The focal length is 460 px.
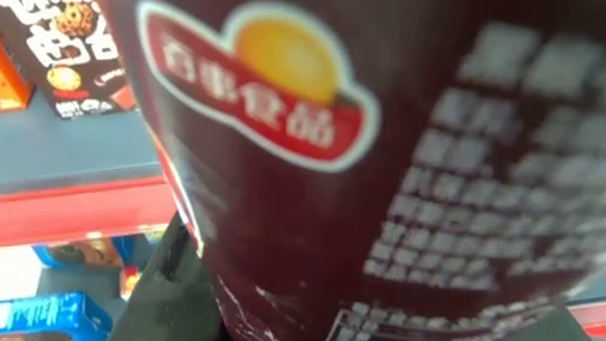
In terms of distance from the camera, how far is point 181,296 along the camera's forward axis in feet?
0.259

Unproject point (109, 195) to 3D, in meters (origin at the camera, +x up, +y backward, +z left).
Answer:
(-0.016, -0.308, 0.130)

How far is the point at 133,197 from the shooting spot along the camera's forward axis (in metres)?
0.312

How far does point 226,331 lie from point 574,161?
0.190 feet

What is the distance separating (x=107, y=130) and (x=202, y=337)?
0.288 m

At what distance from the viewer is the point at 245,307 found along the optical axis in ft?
0.210

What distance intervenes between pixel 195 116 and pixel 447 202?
0.023m

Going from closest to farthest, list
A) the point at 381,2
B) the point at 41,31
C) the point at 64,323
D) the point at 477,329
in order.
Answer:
the point at 381,2 → the point at 477,329 → the point at 41,31 → the point at 64,323

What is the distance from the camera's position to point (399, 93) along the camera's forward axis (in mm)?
34

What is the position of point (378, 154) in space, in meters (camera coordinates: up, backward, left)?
(0.001, -0.038, -0.006)

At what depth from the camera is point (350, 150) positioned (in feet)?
0.126

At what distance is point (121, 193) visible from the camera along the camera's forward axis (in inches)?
12.15

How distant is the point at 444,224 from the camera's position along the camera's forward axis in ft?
0.141

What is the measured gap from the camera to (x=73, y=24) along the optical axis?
0.898 feet

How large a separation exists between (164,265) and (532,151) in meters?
0.066

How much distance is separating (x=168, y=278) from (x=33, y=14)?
0.253 metres

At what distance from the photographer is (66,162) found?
0.311 m

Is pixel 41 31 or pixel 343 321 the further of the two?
pixel 41 31

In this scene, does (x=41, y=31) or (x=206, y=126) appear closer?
(x=206, y=126)

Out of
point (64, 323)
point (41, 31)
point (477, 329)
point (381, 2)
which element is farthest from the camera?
point (64, 323)

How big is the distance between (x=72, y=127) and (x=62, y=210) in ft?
0.202

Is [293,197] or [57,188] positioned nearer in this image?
[293,197]

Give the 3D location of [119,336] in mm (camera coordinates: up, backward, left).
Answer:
(-26, -72, 29)
